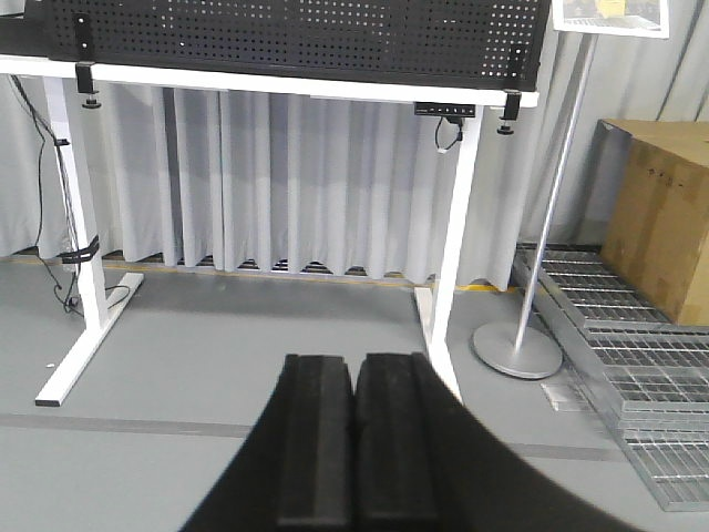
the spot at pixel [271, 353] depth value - 169 cm
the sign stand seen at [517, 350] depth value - 173 cm
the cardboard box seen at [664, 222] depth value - 164 cm
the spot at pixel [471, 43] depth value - 113 cm
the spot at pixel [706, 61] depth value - 195 cm
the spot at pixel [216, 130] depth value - 187 cm
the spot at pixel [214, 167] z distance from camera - 192 cm
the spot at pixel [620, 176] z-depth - 216 cm
